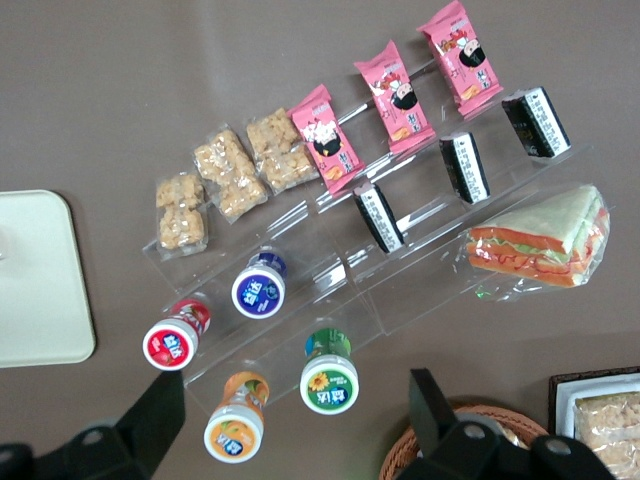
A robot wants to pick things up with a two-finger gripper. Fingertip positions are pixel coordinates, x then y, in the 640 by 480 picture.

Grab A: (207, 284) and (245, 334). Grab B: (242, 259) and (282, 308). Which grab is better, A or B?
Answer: B

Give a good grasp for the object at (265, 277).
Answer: [[230, 271], [293, 297]]

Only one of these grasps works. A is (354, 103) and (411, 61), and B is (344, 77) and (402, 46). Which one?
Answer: A

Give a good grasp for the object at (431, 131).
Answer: [[361, 118], [426, 100]]

